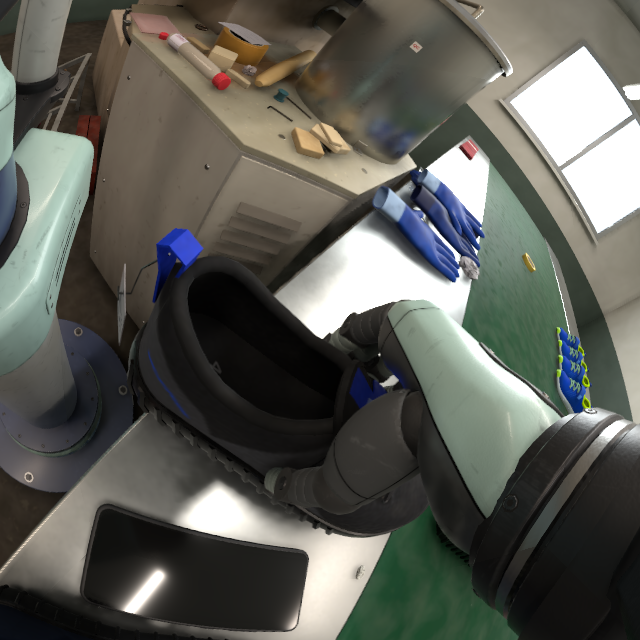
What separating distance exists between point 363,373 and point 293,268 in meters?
0.701

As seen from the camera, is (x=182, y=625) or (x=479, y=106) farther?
(x=479, y=106)

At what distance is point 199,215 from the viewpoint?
505 mm

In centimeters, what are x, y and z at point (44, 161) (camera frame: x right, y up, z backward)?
(-22.8, 13.1, -18.4)

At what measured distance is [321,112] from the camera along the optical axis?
543 millimetres

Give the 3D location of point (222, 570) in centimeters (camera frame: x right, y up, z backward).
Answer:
(-6.6, -16.9, -17.2)

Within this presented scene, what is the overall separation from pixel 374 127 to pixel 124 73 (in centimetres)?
49.2

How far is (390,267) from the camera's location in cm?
45.9

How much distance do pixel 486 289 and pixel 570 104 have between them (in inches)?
106.94

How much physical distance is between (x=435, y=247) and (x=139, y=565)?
1.956 ft

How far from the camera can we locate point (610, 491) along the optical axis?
0.036m

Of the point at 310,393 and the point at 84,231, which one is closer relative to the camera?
the point at 310,393

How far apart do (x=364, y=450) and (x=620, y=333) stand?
3594mm

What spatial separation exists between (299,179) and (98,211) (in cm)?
60.9

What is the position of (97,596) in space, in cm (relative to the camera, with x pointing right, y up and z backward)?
(-13.5, -16.8, -11.7)

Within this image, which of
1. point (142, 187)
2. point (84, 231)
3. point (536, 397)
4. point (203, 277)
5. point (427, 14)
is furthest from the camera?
point (84, 231)

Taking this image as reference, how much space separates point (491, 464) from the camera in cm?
6.3

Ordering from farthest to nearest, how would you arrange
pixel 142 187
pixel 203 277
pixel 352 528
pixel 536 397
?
pixel 142 187, pixel 352 528, pixel 203 277, pixel 536 397

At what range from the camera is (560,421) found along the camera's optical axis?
0.062m

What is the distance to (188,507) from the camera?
189 millimetres

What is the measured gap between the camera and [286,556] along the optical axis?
202 mm

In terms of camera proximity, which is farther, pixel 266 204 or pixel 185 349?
pixel 266 204

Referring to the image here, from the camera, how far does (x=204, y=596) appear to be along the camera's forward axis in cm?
15.6
